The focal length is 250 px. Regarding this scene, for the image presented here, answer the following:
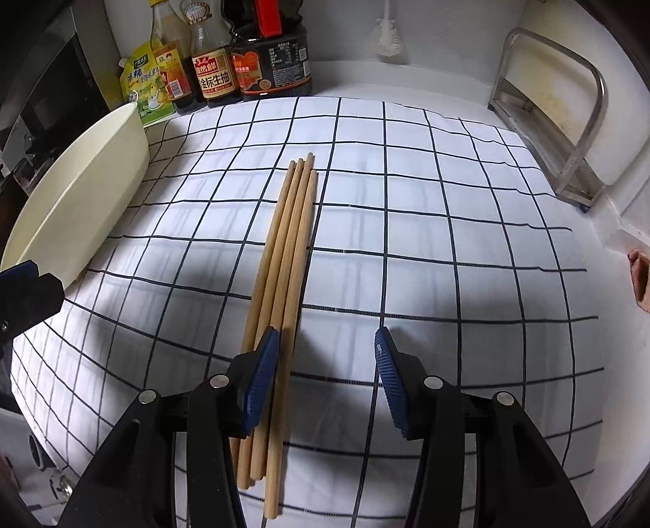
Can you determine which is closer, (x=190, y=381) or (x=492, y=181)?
(x=190, y=381)

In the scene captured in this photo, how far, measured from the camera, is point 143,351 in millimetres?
129

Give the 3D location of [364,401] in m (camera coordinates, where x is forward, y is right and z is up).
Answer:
(0.114, 0.019, -0.063)

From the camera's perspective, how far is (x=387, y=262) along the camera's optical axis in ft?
0.491

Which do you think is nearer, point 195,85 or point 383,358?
point 383,358

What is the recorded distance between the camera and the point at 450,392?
68 mm

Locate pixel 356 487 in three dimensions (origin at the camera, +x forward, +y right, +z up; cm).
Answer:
(9.2, 1.5, -10.6)

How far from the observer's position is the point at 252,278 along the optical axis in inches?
5.87

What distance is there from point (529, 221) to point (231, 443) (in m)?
0.255

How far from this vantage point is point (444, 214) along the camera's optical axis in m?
0.163

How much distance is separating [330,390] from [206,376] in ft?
0.230

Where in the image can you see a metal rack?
(549, 134)

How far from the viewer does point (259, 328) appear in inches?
5.18

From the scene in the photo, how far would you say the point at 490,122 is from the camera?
24.6 centimetres

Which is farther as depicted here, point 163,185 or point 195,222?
point 163,185

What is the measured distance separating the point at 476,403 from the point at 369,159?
0.192 meters

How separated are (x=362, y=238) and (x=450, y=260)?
60 mm

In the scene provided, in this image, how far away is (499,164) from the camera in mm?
179
